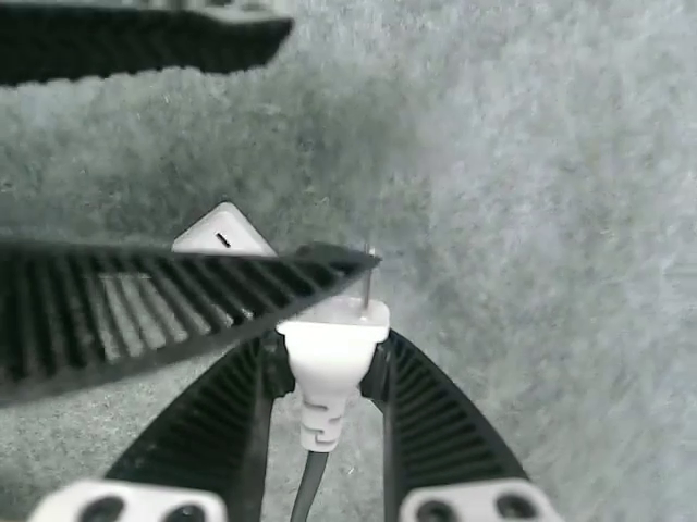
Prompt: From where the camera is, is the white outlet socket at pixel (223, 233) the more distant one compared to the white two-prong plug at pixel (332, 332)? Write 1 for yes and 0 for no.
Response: 1

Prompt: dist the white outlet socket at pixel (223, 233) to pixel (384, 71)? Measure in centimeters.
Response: ~9.6 centimeters

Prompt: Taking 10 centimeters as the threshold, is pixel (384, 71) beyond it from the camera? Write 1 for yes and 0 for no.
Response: 1

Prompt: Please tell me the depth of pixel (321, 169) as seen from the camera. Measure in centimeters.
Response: ~21.4 centimeters

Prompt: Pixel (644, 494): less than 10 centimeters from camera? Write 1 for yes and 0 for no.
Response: 0

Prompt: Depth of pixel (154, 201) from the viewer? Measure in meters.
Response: ~0.209 meters

